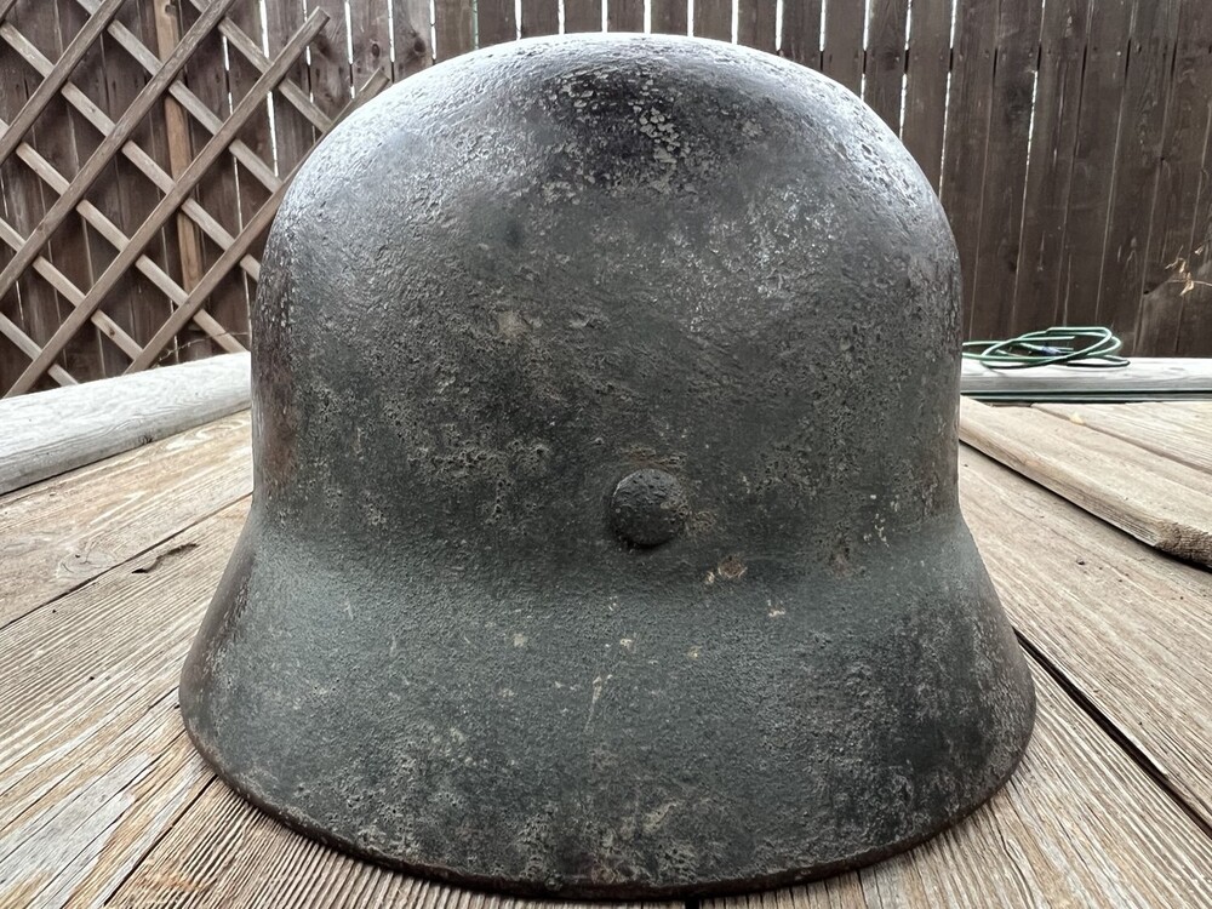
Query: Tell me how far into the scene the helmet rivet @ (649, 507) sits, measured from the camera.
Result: ~268 millimetres
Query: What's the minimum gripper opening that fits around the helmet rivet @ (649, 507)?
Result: ~16 millimetres
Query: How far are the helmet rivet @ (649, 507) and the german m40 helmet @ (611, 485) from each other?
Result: ~9 millimetres
